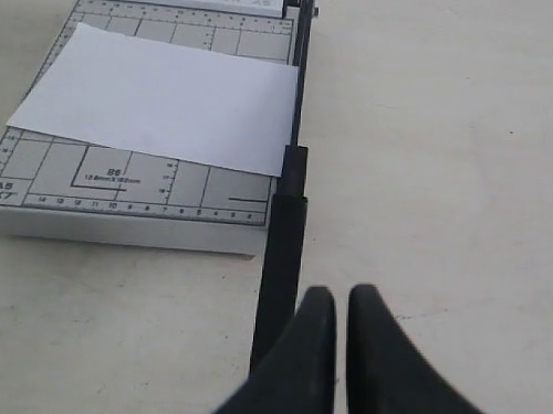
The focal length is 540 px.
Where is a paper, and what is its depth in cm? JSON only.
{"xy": [116, 91], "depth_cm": 38.4}
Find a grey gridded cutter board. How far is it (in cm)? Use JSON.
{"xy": [60, 188], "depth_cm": 33.1}
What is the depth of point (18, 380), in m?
0.297
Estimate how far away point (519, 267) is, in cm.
37.1
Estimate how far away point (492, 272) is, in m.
0.367
